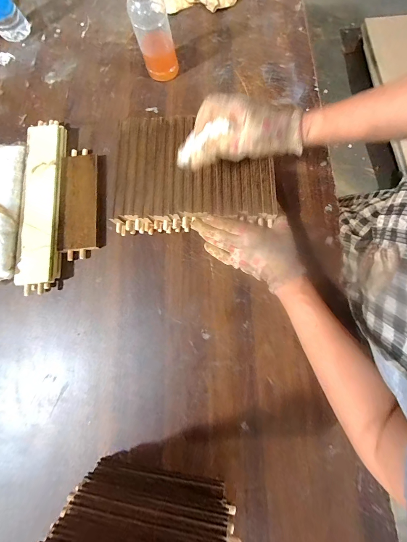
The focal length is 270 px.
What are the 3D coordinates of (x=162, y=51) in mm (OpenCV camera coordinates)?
(-75, -407, 448)

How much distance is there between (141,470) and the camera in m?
0.429

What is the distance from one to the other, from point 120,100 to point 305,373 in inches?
23.40

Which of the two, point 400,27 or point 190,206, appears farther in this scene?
point 400,27

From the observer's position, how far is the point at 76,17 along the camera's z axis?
0.541 meters

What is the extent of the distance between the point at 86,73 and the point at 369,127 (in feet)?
1.811

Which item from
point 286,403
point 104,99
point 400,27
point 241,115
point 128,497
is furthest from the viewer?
point 400,27

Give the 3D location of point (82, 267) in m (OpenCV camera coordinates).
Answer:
(-0.200, -0.014, 0.479)

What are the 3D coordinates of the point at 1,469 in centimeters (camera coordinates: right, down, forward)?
(-27.3, 26.1, 44.9)

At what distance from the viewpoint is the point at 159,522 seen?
1.163 feet

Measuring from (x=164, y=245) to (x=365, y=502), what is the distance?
1.506ft

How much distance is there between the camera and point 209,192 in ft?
1.360

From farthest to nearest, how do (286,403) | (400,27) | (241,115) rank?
(400,27) > (286,403) > (241,115)

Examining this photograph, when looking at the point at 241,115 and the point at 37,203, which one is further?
the point at 37,203

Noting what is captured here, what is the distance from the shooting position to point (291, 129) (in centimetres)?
30.8

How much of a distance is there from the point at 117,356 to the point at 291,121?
421mm

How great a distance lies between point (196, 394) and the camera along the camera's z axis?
0.442 meters

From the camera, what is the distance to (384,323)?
245 mm

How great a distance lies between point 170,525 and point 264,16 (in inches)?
33.64

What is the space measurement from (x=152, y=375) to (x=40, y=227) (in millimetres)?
297

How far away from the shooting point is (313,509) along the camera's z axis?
16.30 inches

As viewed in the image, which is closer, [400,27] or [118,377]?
[118,377]

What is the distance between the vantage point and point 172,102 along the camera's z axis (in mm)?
498
